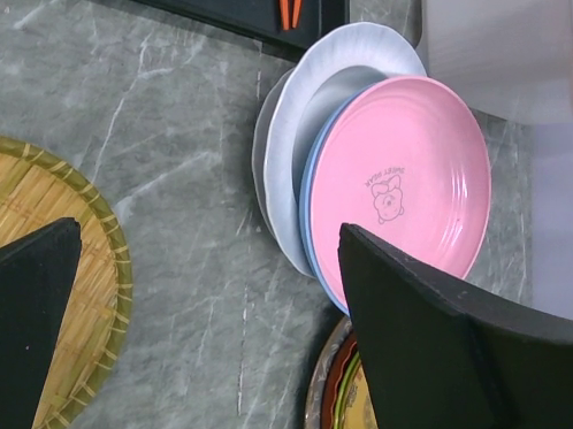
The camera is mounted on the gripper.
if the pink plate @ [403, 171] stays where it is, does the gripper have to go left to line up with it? No
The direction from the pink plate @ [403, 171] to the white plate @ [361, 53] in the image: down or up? up
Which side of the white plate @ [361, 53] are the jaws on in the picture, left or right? left
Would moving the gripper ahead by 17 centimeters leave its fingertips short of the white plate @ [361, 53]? Yes
